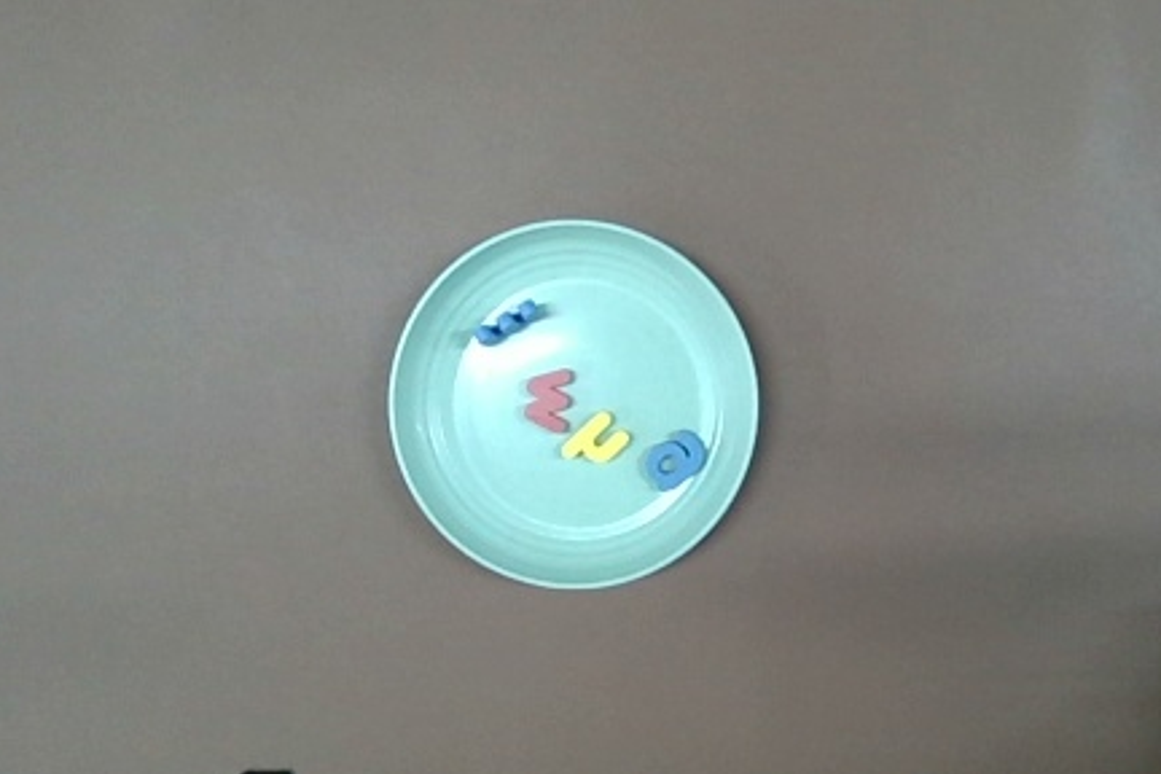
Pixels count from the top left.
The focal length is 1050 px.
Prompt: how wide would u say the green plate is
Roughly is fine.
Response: approximately 20 cm

